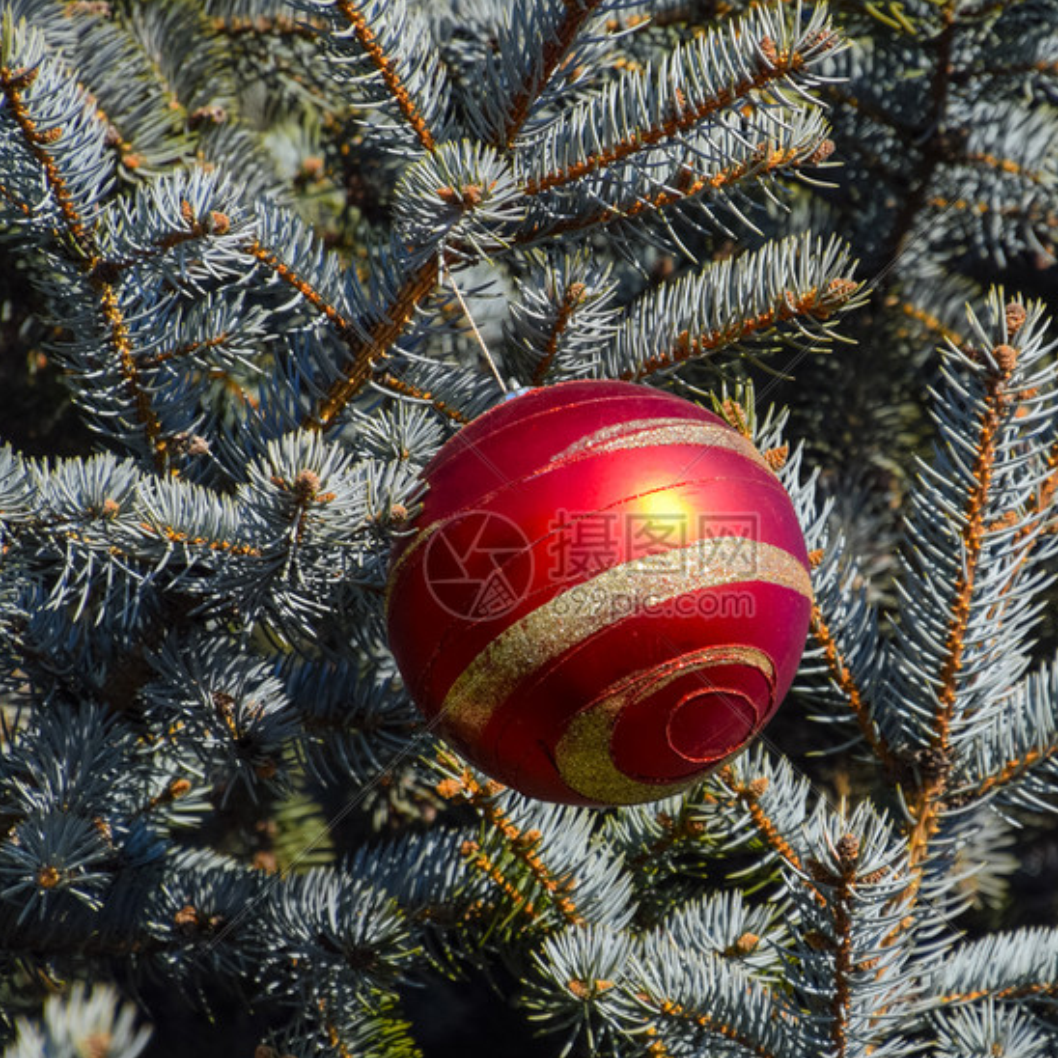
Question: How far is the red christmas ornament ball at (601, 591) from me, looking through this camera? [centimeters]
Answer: 40.9 cm

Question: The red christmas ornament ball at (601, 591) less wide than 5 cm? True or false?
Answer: false

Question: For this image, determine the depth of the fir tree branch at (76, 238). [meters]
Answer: 0.464 m

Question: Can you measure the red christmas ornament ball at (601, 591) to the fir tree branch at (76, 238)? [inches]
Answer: 5.5 in

